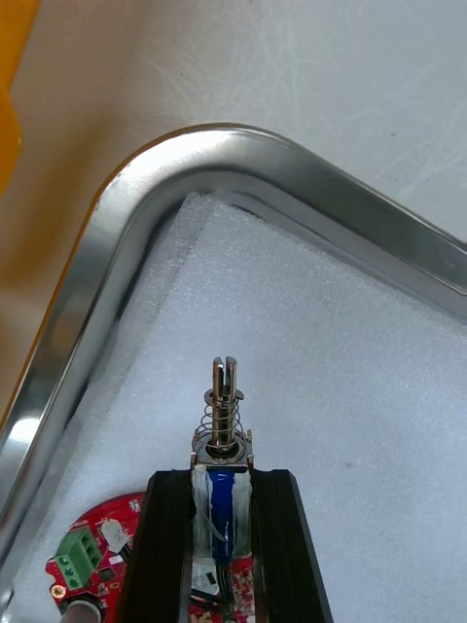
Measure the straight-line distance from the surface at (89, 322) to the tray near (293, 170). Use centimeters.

7.0 cm

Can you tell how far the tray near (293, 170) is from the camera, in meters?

0.096 m

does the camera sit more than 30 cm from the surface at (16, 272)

No

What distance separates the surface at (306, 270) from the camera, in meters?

0.131 m

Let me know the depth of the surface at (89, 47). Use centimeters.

11.5 cm

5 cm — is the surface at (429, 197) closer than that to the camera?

No

